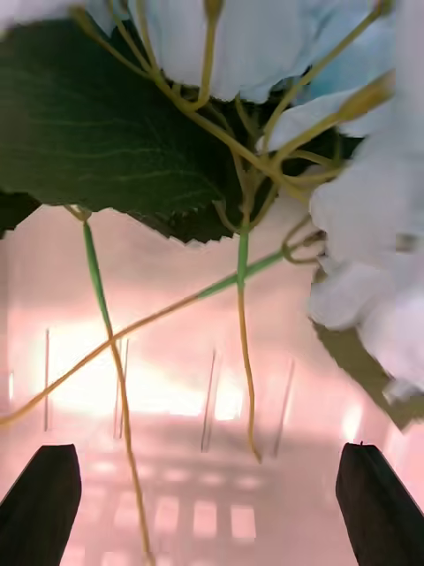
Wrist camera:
What distance separates the spot at (x=239, y=393) from the camera?
a: 9 in
b: 16 in
Answer: a
Could you estimate how far the spot at (x=167, y=464) is from the camera?
a: 21 in
b: 4 in
c: 10 in
Answer: c
Compute the depth of the spot at (x=62, y=408) in camera coordinates.
a: 44 in
b: 95 in
c: 9 in
d: 20 in
Answer: c
What's the z-distance of the spot at (x=264, y=352) from the camera?
a: 16 in
b: 9 in
Answer: b
Is the separation between the spot at (x=142, y=350) and the camera under 4.9 in?
a: No
b: Yes
Answer: a
Less than 14 in from the camera: is that where the spot at (x=26, y=287) is?
a: Yes
b: No
Answer: a
What's the distance to the spot at (x=15, y=270) from the camera position?
a: 14 in
b: 9 in
c: 23 in
Answer: b
Length of the straight line joining the spot at (x=264, y=352) and the spot at (x=142, y=350)?
a: 5 in
b: 3 in
c: 7 in
Answer: b
